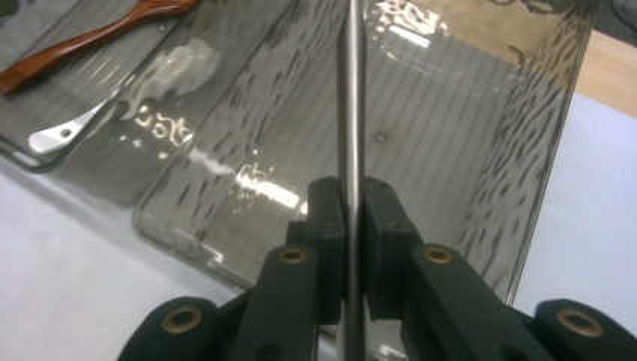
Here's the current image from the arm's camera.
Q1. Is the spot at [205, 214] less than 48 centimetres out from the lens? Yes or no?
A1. yes

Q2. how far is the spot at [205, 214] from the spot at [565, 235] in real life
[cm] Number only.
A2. 23.9

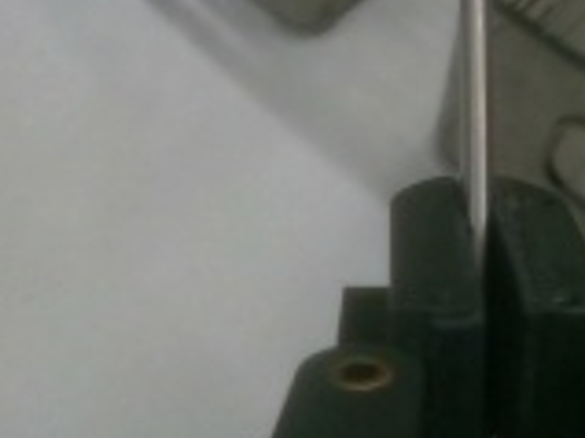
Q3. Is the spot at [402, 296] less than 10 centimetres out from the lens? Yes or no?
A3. yes

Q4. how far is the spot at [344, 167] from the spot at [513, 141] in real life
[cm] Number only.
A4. 5.4

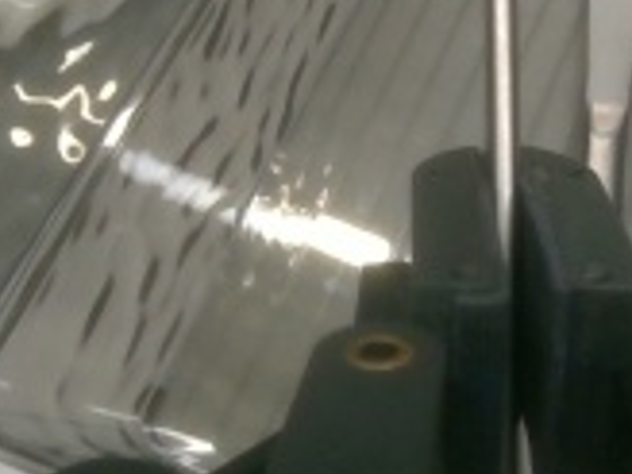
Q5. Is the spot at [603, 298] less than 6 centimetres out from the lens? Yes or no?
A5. no

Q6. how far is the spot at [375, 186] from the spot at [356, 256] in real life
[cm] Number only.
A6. 1.9

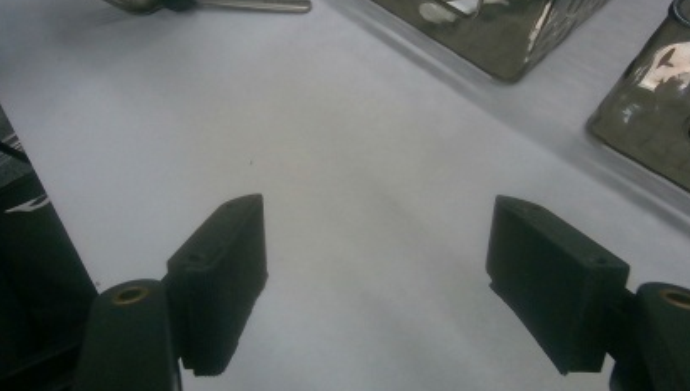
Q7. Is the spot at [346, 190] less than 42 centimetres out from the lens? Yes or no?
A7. yes

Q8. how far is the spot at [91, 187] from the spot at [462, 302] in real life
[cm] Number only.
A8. 23.3

